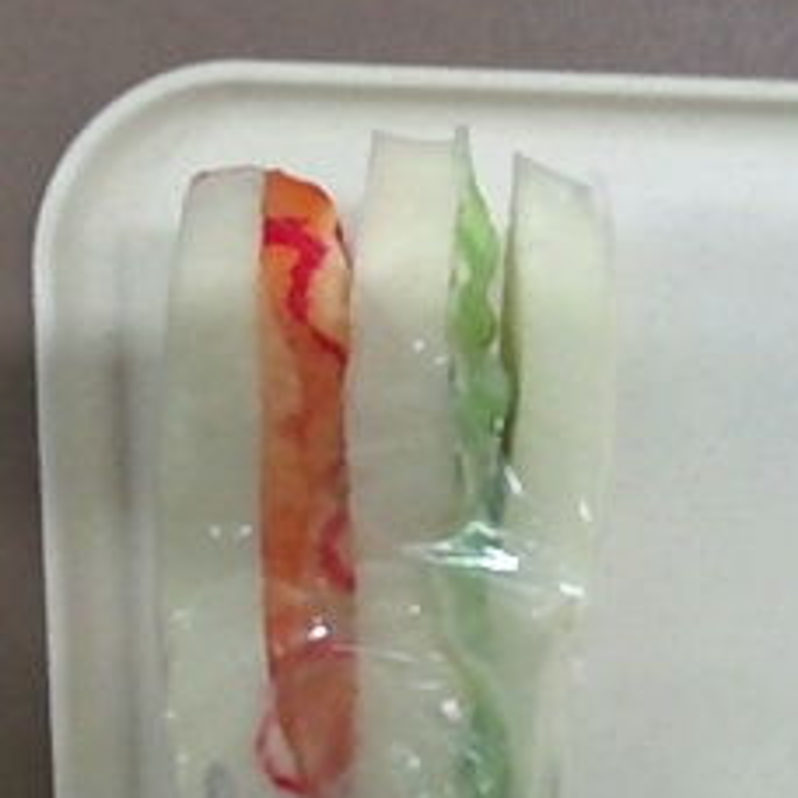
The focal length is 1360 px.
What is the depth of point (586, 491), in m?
0.125
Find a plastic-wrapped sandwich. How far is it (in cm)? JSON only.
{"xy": [393, 407], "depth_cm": 11.9}
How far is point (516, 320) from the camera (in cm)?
12.4
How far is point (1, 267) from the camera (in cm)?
23.2
